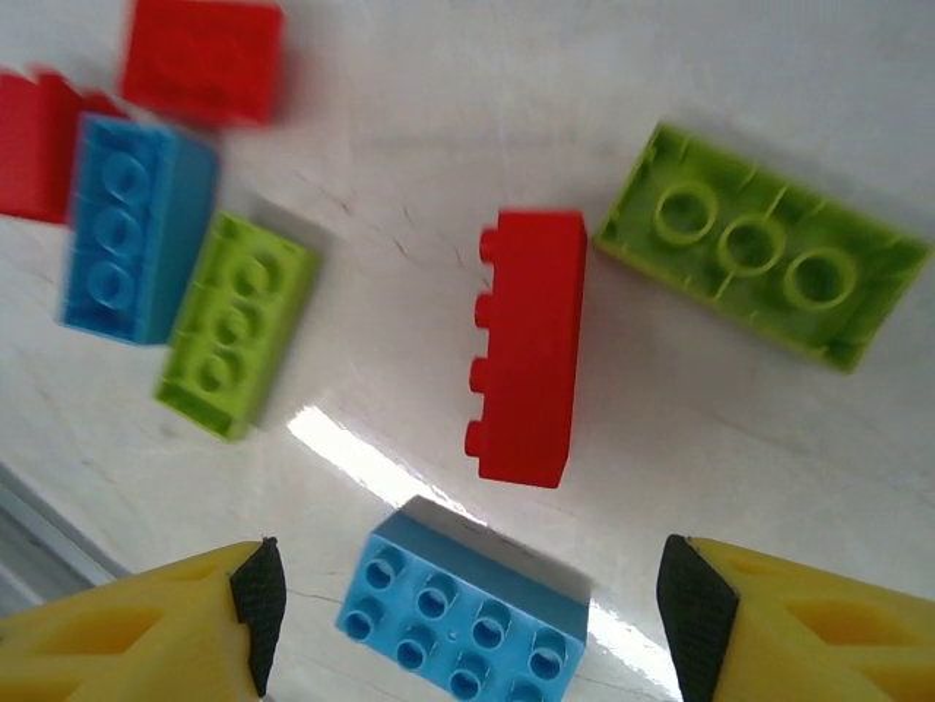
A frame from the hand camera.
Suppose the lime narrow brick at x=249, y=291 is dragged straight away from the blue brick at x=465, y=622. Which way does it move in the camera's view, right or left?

left

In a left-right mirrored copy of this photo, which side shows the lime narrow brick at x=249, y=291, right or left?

right

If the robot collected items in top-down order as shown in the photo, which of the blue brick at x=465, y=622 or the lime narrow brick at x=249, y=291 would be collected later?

the blue brick

